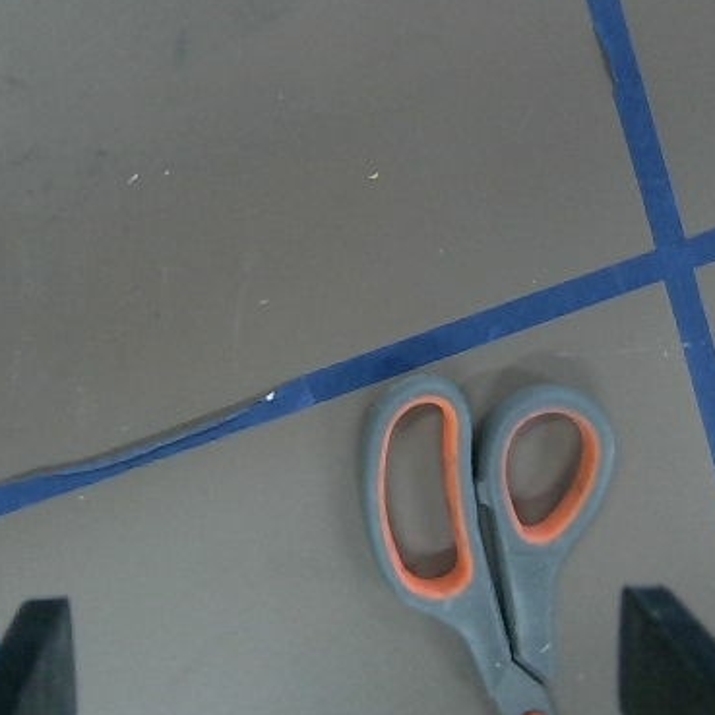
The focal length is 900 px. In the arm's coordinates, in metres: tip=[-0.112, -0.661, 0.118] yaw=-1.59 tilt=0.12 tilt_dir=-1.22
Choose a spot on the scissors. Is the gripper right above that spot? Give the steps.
Scissors: pixel (493, 535)
Spot straight below the gripper: (274, 453)
Gap right in the picture ~ 0.067 m
Gap up in the picture ~ -0.029 m
Picture right, in the arm's axes = (cos(yaw), sin(yaw)) = (cos(-1.59), sin(-1.59)) = (-0.019, -1.000)
Picture up, in the arm's axes = (-sin(yaw), cos(yaw)) = (1.000, -0.019)
Move = gap right * picture right + gap up * picture up = 0.067 * (-0.019, -1.000) + (-0.029) * (1.000, -0.019) = (-0.030, -0.066) m
Goal = tip + move = (-0.112, -0.661) + (-0.030, -0.066) = (-0.142, -0.727) m
Length of the move = sqrt((-0.030)**2 + (-0.066)**2) = 0.072 m
Lined up (within 0.02 m)? 0.072 >= 0.02, so no
